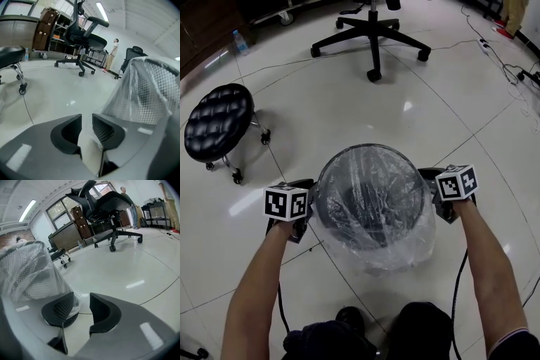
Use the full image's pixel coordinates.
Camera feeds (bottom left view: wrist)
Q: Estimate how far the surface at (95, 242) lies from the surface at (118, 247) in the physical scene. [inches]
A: 14.0
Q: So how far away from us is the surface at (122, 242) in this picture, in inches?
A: 24.8
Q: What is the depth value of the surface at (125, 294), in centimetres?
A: 18.7
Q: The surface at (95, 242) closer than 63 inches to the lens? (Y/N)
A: Y.
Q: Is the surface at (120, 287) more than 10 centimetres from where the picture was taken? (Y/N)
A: Y.
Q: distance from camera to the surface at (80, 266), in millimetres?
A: 509
